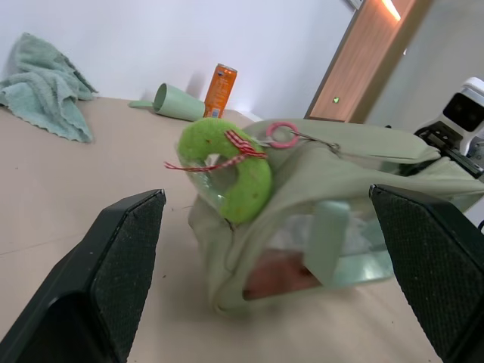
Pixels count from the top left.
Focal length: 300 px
The width of the small lime-green fuzzy plush keychain is 5 cm.
The overall length of the small lime-green fuzzy plush keychain works out to 7 cm.
